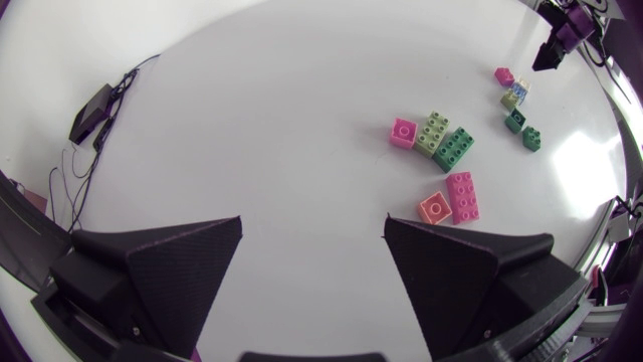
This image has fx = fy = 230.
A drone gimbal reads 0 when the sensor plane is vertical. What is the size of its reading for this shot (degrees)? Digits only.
70
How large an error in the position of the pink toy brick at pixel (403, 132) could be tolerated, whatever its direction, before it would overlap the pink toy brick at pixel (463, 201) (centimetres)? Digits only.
6
